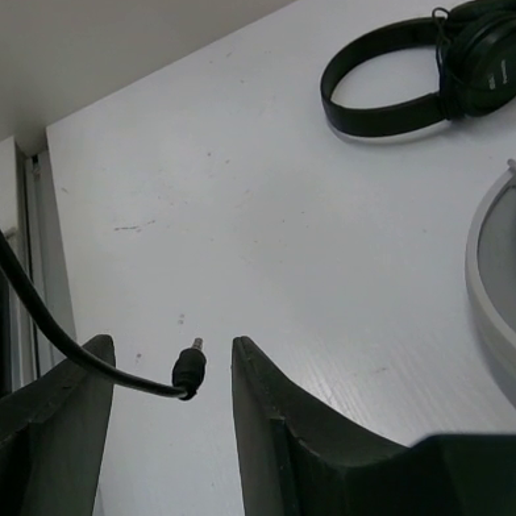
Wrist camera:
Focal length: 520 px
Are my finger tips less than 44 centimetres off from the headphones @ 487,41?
Yep.
